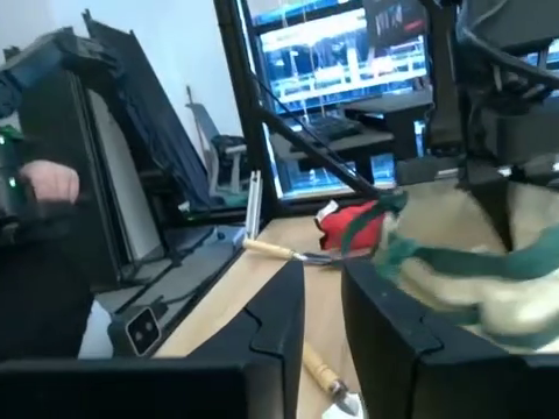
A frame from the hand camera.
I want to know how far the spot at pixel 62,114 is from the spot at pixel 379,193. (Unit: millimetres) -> 2431 millimetres
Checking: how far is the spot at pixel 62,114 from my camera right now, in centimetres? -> 247.6 centimetres
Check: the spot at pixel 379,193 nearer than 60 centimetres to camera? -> no
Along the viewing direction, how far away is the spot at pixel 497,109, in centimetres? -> 26.5 centimetres
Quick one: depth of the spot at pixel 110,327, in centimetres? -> 41.4 centimetres
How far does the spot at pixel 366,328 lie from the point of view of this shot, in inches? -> 3.2 inches
